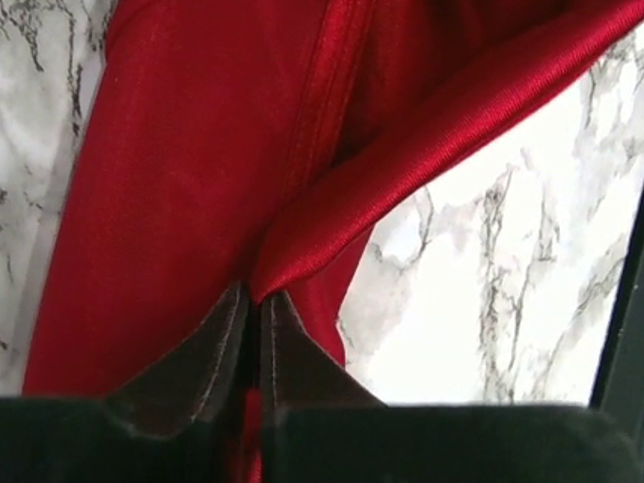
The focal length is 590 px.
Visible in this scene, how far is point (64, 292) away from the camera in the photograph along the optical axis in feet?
0.46

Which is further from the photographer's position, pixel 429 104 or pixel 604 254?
pixel 604 254

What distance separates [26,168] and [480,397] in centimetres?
20.5

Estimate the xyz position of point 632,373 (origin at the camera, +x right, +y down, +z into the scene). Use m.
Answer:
(0.172, 0.073, 0.339)

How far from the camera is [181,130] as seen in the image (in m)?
0.15

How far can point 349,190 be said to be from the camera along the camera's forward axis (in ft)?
0.48

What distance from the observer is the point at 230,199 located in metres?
0.16

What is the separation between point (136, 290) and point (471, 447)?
132 millimetres

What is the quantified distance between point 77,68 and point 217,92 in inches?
1.41

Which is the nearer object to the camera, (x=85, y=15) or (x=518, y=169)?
(x=85, y=15)

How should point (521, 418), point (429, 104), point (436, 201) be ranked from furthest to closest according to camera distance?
point (436, 201)
point (429, 104)
point (521, 418)

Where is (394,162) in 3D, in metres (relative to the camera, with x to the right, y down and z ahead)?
(0.017, -0.019, 0.142)

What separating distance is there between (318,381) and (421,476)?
0.183 ft

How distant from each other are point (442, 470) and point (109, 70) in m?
0.13

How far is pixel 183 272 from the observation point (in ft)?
0.52

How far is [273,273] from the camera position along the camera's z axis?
0.456 ft

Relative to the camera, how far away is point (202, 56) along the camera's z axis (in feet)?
0.49

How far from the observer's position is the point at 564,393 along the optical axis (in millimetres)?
302

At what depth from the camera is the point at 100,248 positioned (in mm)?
143

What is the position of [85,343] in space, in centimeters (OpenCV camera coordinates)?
(-6.0, 2.6, 14.6)

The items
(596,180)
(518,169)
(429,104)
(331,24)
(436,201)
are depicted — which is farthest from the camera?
(596,180)

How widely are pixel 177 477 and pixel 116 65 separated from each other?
117 mm
